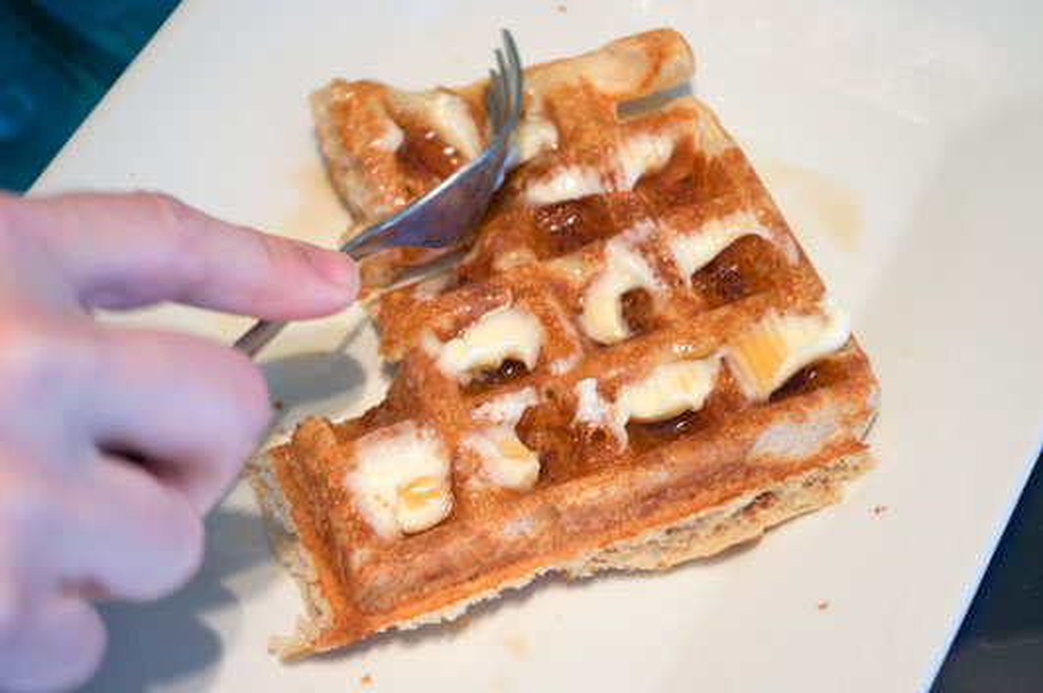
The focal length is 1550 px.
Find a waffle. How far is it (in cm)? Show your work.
Pixel: (581, 378)
Endpoints: (274, 644), (776, 207)
Span in the image = sqrt((776 - 274)^2 + (644 - 207)^2) = 666 px
Real span: about 12.8 cm
Distance = focal length * real span / span in the image = 1550 * 12.8 / 666 = 29.8 cm
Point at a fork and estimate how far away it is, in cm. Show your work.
Pixel: (447, 195)
Endpoints: (254, 353), (522, 77)
Span in the image = sqrt((522 - 254)^2 + (353 - 77)^2) = 385 px
Real span: about 7.7 cm
Distance = focal length * real span / span in the image = 1550 * 7.7 / 385 = 31.0 cm
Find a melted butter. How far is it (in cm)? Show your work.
Pixel: (786, 347)
Endpoints: (735, 373), (847, 314)
Span in the image = sqrt((847 - 735)^2 + (373 - 314)^2) = 127 px
Real span: about 2.4 cm
Distance = focal length * real span / span in the image = 1550 * 2.4 / 127 = 29.3 cm
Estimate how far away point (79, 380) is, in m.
0.212
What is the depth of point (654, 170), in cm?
32.6
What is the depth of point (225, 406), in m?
0.226
